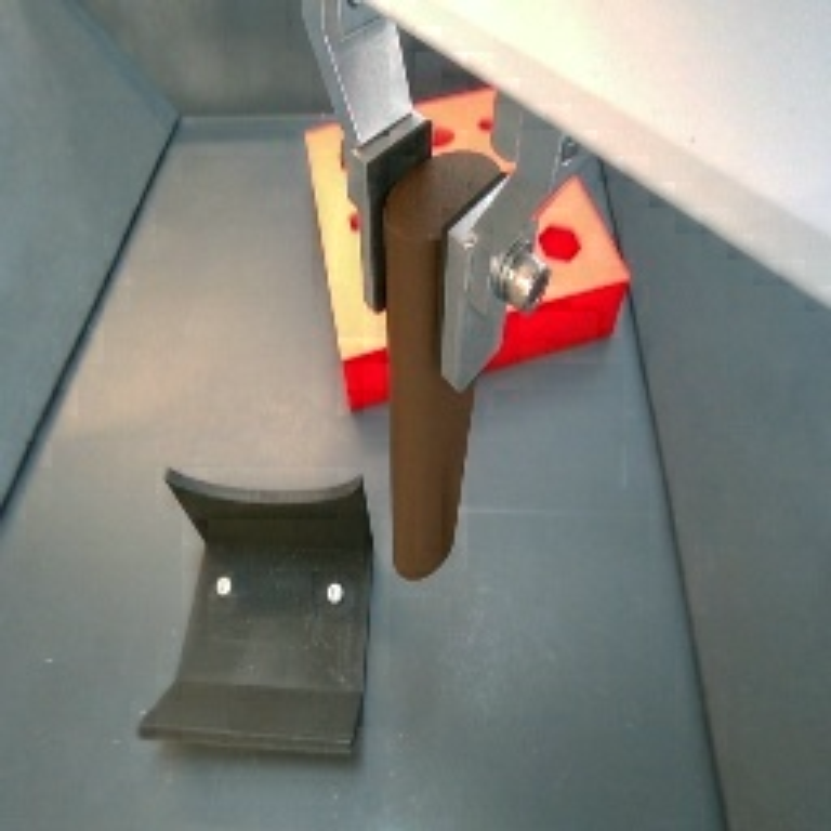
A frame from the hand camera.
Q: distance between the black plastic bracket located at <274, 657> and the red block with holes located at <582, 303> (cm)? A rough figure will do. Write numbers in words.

thirty centimetres

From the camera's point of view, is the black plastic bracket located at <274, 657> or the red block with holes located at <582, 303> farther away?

the red block with holes

